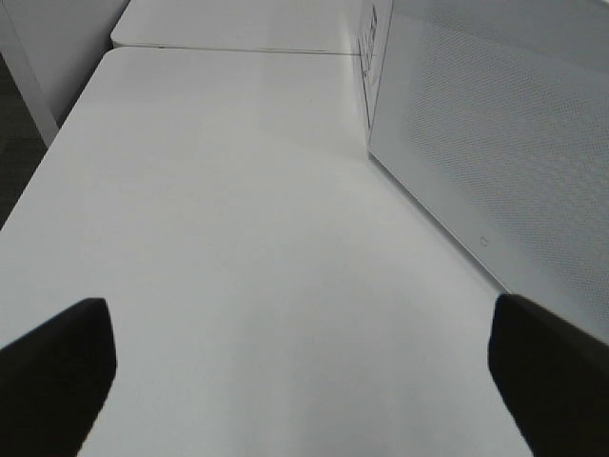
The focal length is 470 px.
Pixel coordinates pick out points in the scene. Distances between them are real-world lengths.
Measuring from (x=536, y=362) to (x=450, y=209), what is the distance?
32.9cm

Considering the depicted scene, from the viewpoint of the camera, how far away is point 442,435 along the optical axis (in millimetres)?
313

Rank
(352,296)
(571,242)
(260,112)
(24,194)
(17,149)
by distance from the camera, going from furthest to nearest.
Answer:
(17,149) → (260,112) → (24,194) → (352,296) → (571,242)

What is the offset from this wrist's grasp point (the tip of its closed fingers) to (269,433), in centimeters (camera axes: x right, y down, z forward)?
(-2.2, 11.7, 19.1)

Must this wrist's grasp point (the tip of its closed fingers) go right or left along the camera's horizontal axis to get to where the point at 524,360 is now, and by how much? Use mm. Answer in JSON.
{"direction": "right", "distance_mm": 50}

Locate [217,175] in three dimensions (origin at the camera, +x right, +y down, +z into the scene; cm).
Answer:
(-8.8, -3.3, 48.2)

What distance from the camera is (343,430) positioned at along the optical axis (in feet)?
1.029

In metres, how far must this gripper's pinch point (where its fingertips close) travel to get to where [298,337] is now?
0.247

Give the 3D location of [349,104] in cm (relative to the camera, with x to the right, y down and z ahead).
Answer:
(5.7, -12.7, 57.4)

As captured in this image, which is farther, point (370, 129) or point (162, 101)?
point (162, 101)

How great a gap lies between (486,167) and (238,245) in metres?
0.216

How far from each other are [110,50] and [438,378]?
1.919 feet

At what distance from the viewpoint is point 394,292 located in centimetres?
38.8

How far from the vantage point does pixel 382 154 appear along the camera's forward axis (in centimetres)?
48.9

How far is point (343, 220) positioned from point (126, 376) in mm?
224

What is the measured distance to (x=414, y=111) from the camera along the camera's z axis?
420 millimetres

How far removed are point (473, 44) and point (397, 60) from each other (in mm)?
92

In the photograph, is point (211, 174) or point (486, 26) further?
point (211, 174)

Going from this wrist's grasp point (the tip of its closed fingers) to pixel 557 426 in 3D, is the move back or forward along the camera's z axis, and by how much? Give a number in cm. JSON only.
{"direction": "back", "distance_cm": 2.6}

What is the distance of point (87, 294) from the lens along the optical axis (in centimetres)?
38.3

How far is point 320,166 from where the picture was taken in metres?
0.496

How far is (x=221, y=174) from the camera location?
1.585ft

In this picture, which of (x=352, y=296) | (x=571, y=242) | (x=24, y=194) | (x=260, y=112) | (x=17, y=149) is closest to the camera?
(x=571, y=242)

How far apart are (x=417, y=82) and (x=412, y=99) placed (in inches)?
0.68

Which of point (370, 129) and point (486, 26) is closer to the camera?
point (486, 26)

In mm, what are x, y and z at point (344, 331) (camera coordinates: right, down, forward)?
(33, 96, 363)

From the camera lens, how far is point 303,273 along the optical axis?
0.400 metres
